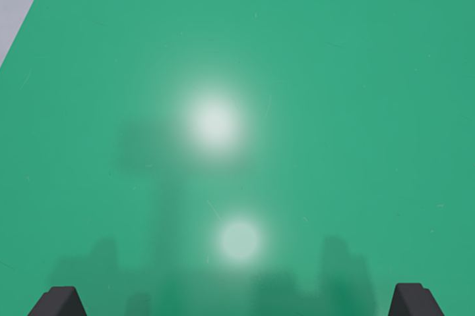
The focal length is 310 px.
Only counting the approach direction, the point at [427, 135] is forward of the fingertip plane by nine centimetres.
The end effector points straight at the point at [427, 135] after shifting ten centimetres to the right and two centimetres up.
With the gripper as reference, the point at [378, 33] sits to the right.
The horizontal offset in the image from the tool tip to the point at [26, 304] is eleven centimetres to the left.
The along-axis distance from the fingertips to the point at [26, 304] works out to three centimetres.
